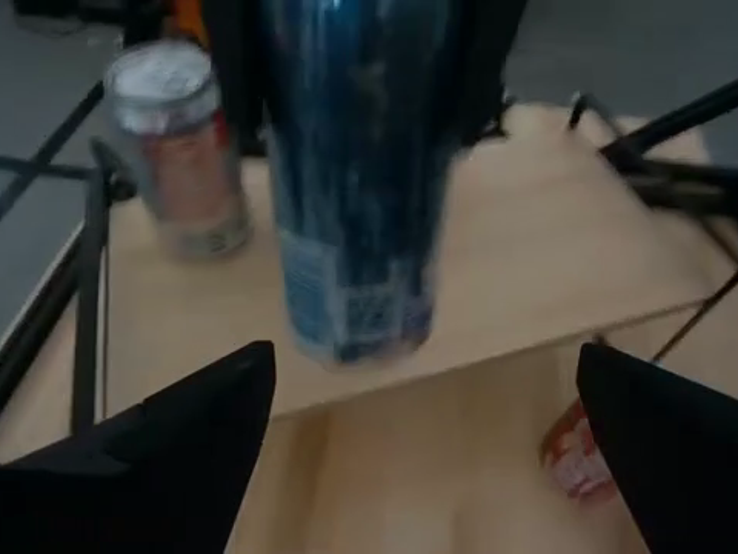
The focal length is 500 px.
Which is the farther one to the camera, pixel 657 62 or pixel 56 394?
pixel 657 62

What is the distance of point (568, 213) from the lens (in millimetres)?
386

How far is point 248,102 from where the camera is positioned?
0.383 feet

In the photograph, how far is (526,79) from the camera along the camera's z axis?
2.309m

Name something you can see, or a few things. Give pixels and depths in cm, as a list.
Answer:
- blue can [349,170]: 11.8 cm

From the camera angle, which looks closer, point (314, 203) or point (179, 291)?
point (314, 203)

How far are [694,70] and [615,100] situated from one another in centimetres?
59.0

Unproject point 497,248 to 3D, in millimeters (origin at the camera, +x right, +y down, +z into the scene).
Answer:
(94, -21, 361)

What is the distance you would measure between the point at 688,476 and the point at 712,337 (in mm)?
518

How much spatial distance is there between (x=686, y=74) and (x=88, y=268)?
2.890 m

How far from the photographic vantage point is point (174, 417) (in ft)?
0.230

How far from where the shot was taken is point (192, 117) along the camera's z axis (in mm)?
255

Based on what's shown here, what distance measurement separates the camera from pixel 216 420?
0.078 metres

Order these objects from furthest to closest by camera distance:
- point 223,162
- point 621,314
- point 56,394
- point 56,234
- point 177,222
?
1. point 56,234
2. point 56,394
3. point 621,314
4. point 177,222
5. point 223,162

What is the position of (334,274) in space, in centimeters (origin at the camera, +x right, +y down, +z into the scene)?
(-0.9, -0.1, 13.7)

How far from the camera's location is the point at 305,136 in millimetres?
117

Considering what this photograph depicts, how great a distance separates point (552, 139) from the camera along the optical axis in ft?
1.459

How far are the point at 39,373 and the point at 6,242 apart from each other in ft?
5.108
